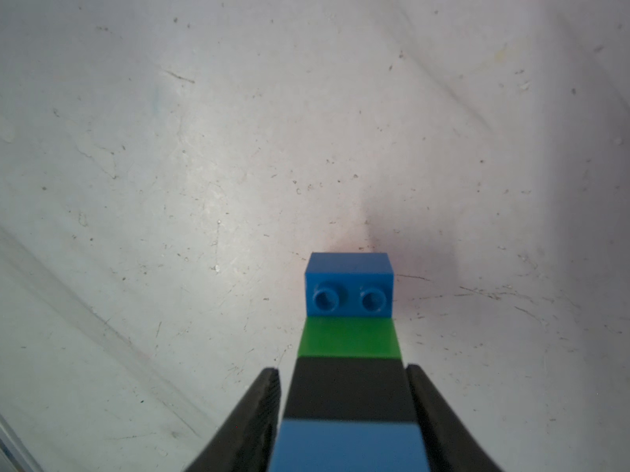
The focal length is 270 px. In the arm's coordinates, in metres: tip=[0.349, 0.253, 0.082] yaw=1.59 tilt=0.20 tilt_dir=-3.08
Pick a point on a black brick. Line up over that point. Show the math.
Black brick: at (349, 388)
Where the gripper would land: (341, 291)
Error right in the image ~ 0.003 m
Error up in the image ~ 0.019 m, after correcting for the viewing angle (in raw pixels, the point is below the landing spot)
Image right, in the arm's axes = (cos(yaw), sin(yaw)) = (cos(1.59), sin(1.59)) = (-0.019, 1.000)
Image up, in the arm's axes = (-sin(yaw), cos(yaw)) = (-1.000, -0.019)
Move = error right * image right + error up * image up = 0.003 * (-0.019, 1.000) + 0.019 * (-1.000, -0.019) = (-0.019, 0.003) m
Goal = tip + move = (0.349, 0.253) + (-0.019, 0.003) = (0.330, 0.256) m
Length of the move = sqrt((-0.019)**2 + 0.003**2) = 0.019 m
Already lined up (within 0.02 m)? 0.019 < 0.02, so yes
